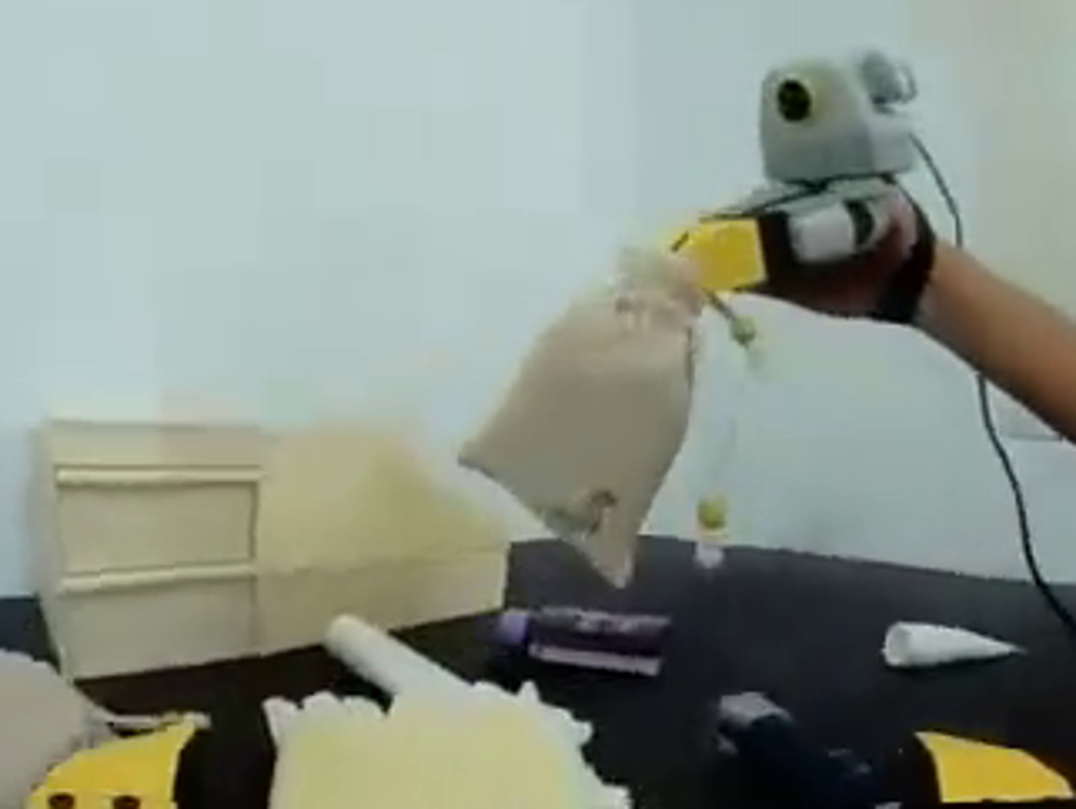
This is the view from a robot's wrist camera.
Input: Drag the white tube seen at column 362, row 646 horizontally toward the nearest side edge of the frame. Which of its sides is at the back, right or left?
Output: right
Input: Sorting by position in the frame with the lowest in the image listed first, which of the beige drawstring pouch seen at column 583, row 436 or the white tube comes first?
Output: the white tube
Input: After turning the picture upside down, would the beige drawstring pouch end up nearer the top edge than the white tube?
Output: no
Input: With one ping from a sonar on the camera, would it pick up the echo off the white tube after the one off the beige drawstring pouch?
Output: yes
Input: Wiping the photo from its left edge toward its right edge, which gets reached sooner, the beige drawstring pouch or the white tube?
Output: the white tube
Input: Does the white tube fall short of being as far from the camera as the beige drawstring pouch?
Output: no
